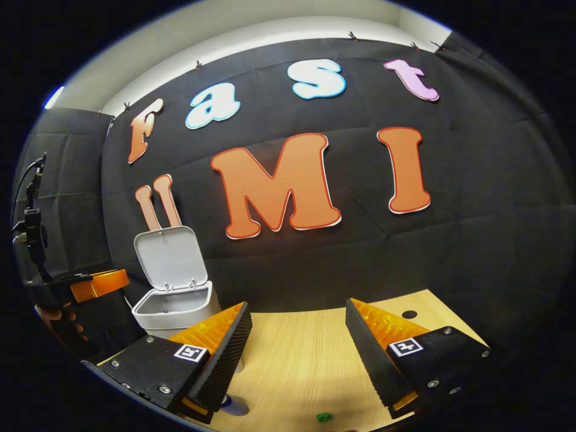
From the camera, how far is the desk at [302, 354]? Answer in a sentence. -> The picture puts the desk at [302, 354] at a depth of 41.0 centimeters.
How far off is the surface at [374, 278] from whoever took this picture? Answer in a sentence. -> The camera sees the surface at [374, 278] at a depth of 55.6 centimeters.
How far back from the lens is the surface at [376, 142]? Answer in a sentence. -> The distance from the camera to the surface at [376, 142] is 46.8 centimeters.
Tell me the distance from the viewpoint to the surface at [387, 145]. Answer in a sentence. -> In this image, the depth of the surface at [387, 145] is roughly 46.3 centimeters.
